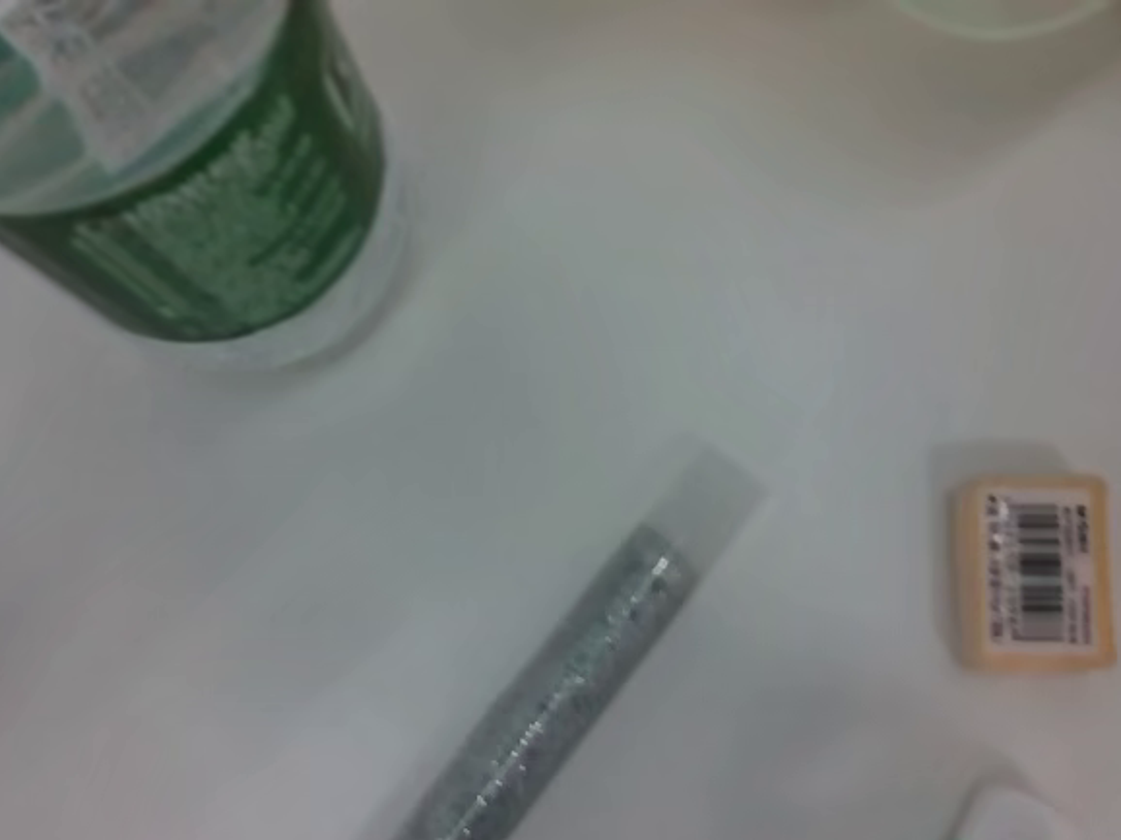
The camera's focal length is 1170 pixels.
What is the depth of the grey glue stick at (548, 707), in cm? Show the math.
Real span ~ 1.5 cm
Edge pixels: (514, 681), (585, 735)
Apparent span = sqrt((585 - 514)**2 + (735 - 681)**2) = 89 px
Depth = focal length * real span / apparent span = 1170 * 1.5 / 89 = 19.7 cm
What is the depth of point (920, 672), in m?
0.198
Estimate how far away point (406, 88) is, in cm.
22.3
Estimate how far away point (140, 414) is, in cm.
21.4
